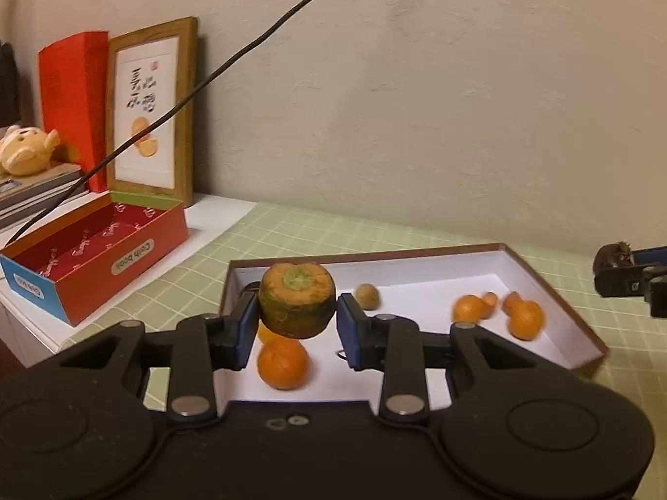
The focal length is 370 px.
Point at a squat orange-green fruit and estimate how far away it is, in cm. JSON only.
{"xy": [297, 299], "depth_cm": 14.2}
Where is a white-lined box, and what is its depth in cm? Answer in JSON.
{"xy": [552, 294], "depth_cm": 30.0}
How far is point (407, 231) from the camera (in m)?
0.52
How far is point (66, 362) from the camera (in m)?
0.07
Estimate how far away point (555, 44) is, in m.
0.37
